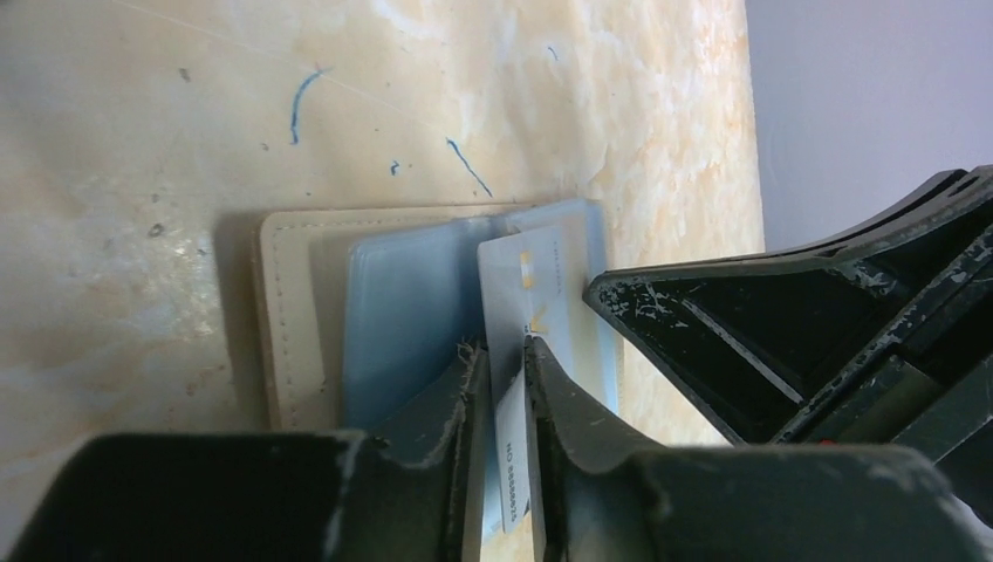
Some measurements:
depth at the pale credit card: 6.3 in.
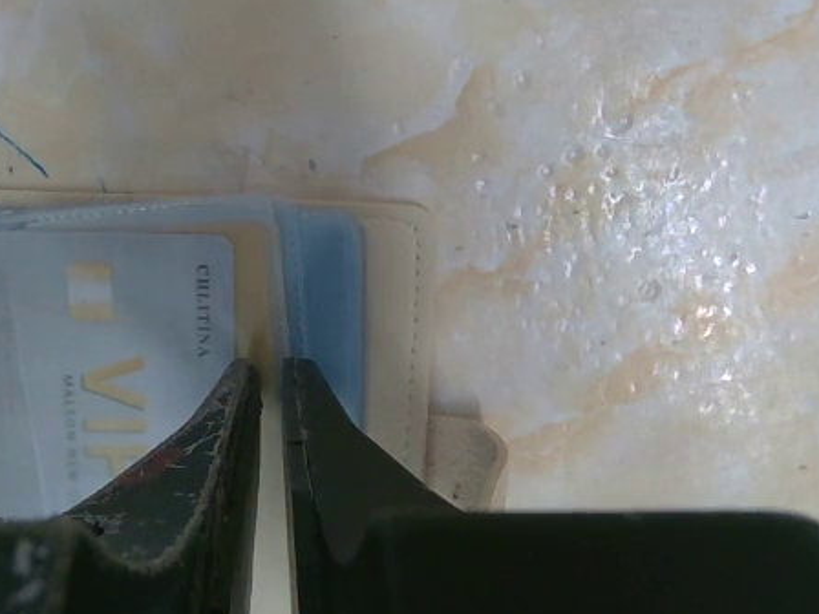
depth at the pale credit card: 6.1 in.
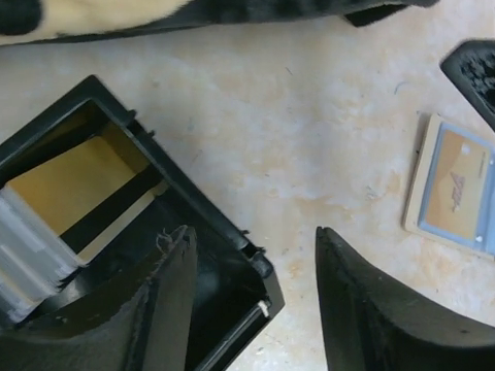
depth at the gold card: 15.3 in.
